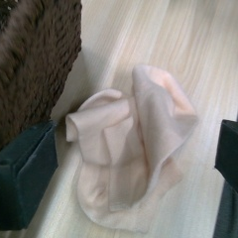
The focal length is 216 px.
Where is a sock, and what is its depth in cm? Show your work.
Location: (129, 153)
Opposite edges: (101, 224), (147, 65)
Size in pixels = √((147 - 101)² + (224 - 65)²) = 166 px
Physical size ≈ 15.0 cm
Distance from the camera = focal length · physical size / size in pixels = 216 · 15.0 / 166 = 19.5 cm
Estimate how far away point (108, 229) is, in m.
0.180
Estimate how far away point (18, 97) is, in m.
0.105
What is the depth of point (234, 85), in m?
0.232
